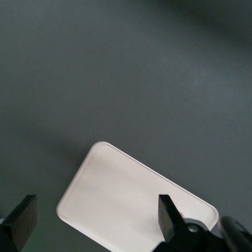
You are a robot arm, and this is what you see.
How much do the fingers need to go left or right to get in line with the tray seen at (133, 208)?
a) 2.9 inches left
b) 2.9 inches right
b

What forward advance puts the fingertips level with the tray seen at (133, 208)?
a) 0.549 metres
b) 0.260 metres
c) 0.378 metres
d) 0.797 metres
c

